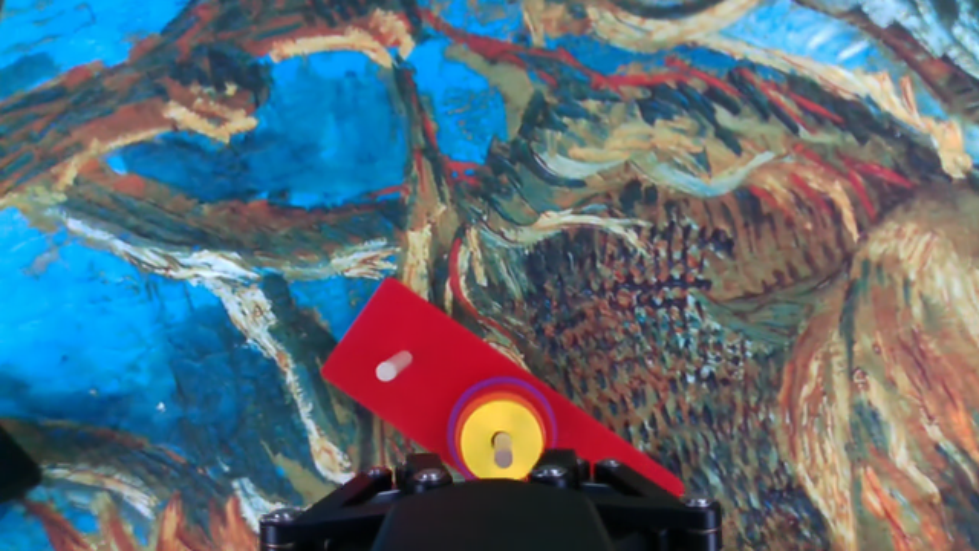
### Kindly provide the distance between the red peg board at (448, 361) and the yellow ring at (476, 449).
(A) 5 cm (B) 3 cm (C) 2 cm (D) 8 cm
(A)

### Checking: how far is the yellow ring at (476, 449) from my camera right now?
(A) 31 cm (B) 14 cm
(A)

